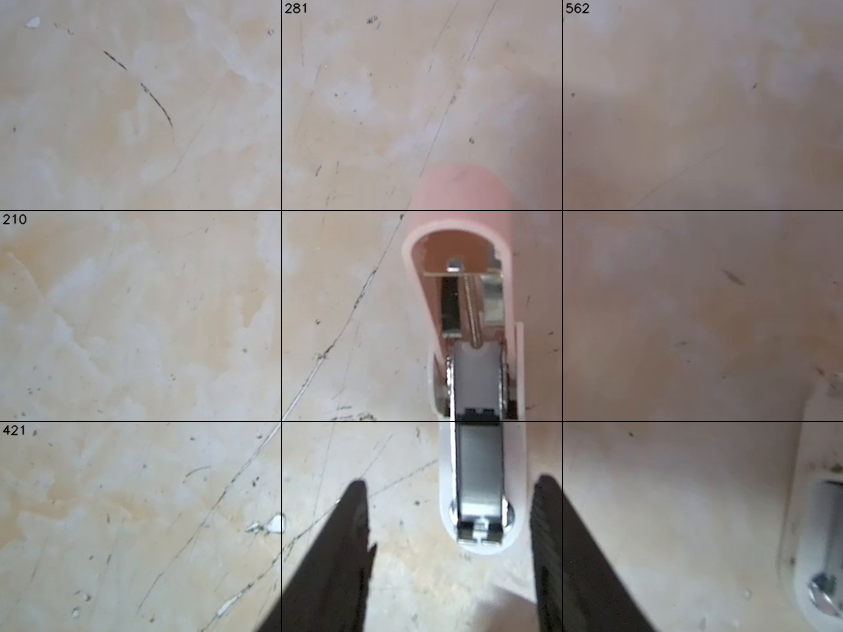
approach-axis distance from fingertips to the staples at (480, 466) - 2.8 cm
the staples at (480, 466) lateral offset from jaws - right: 1.1 cm
